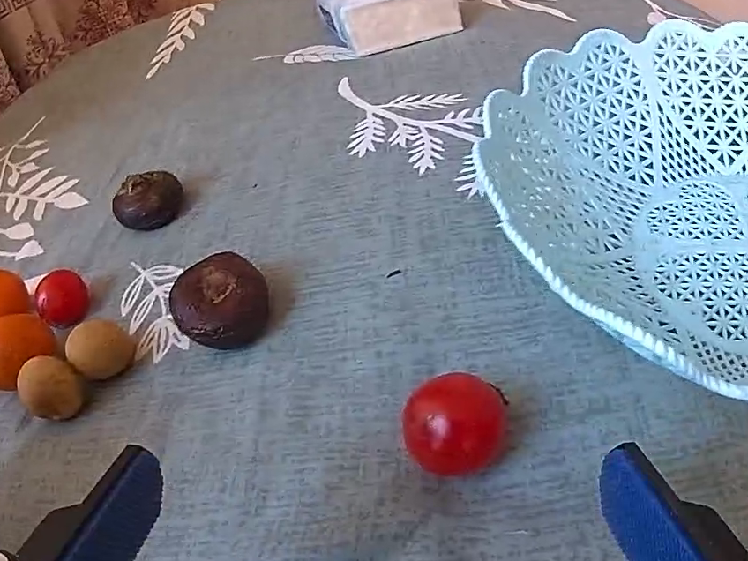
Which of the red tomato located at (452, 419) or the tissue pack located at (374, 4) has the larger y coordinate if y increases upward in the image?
the tissue pack

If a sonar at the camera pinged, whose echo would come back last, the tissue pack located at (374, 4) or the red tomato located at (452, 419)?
the tissue pack

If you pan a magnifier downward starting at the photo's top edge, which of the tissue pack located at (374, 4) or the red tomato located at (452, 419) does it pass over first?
the tissue pack

